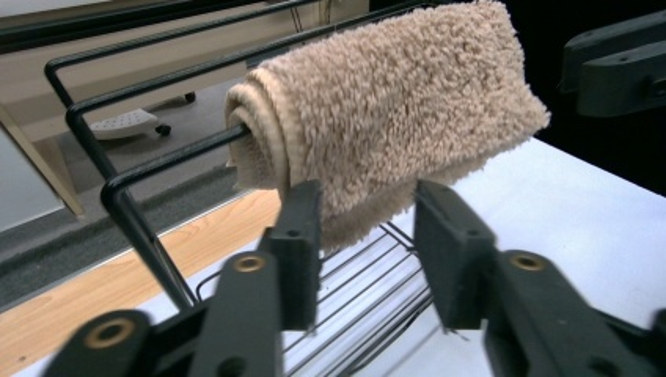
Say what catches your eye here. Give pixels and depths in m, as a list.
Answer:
- towel [393, 101]: 0.128 m

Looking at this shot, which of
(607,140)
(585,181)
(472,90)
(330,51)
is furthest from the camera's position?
(607,140)

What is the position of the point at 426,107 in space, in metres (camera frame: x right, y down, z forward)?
(0.037, -0.032, 0.134)

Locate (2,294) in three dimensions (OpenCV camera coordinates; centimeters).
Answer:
(-102.0, 32.6, 104.6)

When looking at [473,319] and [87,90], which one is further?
[87,90]

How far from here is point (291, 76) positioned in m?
0.089

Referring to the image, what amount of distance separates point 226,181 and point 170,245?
40.21 inches

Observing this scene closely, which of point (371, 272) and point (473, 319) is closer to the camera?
point (473, 319)

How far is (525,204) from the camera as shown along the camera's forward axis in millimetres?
444

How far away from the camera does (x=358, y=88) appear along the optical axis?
11.2 centimetres

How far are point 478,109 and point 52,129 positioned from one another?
137.7 centimetres

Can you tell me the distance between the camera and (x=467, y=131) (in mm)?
140

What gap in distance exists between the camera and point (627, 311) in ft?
1.097

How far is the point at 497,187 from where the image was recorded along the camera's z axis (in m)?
0.468

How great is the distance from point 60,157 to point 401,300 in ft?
5.571

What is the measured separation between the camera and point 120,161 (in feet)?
4.959

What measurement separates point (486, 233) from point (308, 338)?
0.937ft

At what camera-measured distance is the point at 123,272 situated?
397mm
